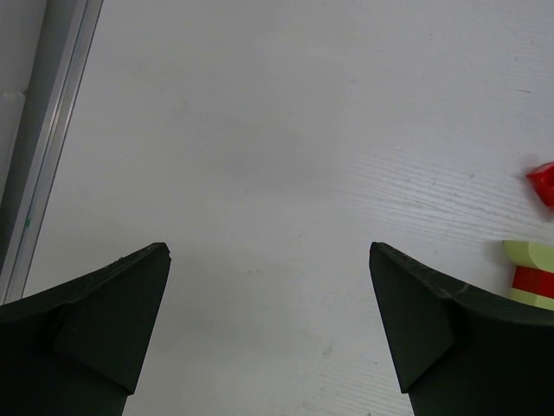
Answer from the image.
camera range to pixel 426,70 - 0.30 m.
pixel 477,96 distance from lens - 0.30 m.
pixel 428,253 compared to pixel 35,75, nearer - Pixel 428,253.
range to pixel 497,234 - 0.29 m.
viewer distance to pixel 84,267 - 0.31 m.
pixel 83,74 z-depth - 0.32 m.
Euclidean distance pixel 426,70 to pixel 84,267 - 0.36 m.
est. distance pixel 35,75 to pixel 83,74 - 0.11 m.
